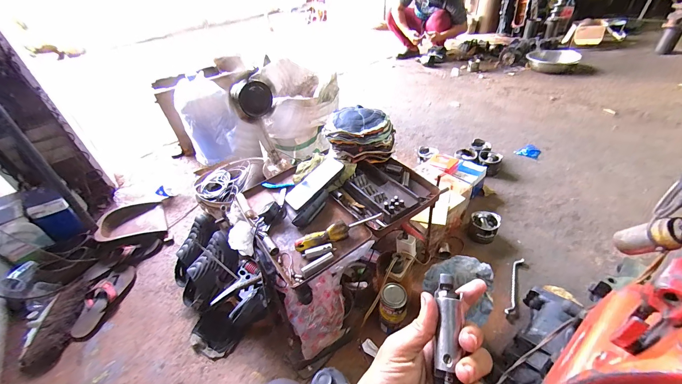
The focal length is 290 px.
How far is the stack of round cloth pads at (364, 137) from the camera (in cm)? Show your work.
Edge pixels: (324, 132), (395, 132)
True span ≈ 19.9 cm
Apparent span = 395 − 324 = 71 px
Depth = focal length × true span / apparent span = 290 × 19.9 / 71 = 81.3 cm
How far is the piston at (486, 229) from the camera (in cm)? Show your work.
Edge pixels: (468, 226), (499, 226)
True span ≈ 11.3 cm
Apparent span = 499 − 468 = 31 px
Depth = focal length × true span / apparent span = 290 × 11.3 / 31 = 105.7 cm
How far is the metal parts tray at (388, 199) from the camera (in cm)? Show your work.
Edge pixels: (357, 164), (414, 216)
True span ≈ 19.3 cm
Apparent span = √((414 − 357)² + (216 − 164)²) = 77 px
Depth = focal length × true span / apparent span = 290 × 19.3 / 77 = 72.7 cm
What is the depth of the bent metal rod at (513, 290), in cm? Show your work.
Edge pixels: (519, 259), (508, 315)
True span ≈ 17.4 cm
Apparent span = √((519 − 508)² + (315 − 259)²) = 57 px
Depth = focal length × true span / apparent span = 290 × 17.4 / 57 = 88.5 cm
